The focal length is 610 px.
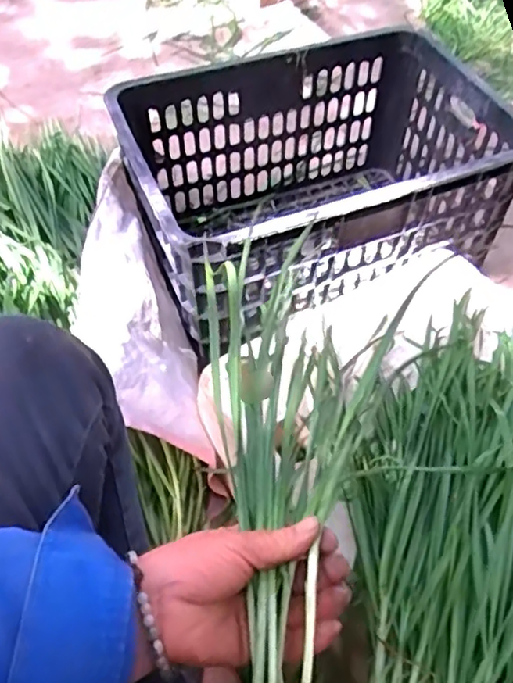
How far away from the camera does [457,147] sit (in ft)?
2.92

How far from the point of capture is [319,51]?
89.1 cm

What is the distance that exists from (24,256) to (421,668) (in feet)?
2.15

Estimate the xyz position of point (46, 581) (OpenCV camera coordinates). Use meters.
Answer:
(-0.105, 0.121, 0.306)

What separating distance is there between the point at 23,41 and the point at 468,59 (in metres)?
0.99

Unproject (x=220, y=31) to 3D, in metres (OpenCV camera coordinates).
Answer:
(-0.081, -0.705, 1.420)

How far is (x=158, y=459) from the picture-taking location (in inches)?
27.30

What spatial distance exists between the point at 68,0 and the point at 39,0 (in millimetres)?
70

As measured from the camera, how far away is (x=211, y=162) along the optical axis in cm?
96.3

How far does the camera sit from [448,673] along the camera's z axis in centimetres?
42.2

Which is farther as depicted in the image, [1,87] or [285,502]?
[1,87]

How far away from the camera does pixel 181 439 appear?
68.9 cm

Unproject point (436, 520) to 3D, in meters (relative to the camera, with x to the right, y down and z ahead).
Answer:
(0.150, 0.149, 0.506)

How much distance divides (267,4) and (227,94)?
0.75m

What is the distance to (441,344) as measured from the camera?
0.66m

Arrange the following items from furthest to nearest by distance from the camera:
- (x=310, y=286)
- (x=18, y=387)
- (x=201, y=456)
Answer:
(x=310, y=286) → (x=201, y=456) → (x=18, y=387)

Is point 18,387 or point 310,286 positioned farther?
point 310,286

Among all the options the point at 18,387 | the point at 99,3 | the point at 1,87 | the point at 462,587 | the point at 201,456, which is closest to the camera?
the point at 18,387

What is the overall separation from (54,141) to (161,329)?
0.39 metres

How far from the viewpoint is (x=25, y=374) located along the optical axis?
1.307ft

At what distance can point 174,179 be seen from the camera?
963 millimetres

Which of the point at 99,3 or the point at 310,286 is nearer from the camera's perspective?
the point at 310,286

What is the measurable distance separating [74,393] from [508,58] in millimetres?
1307
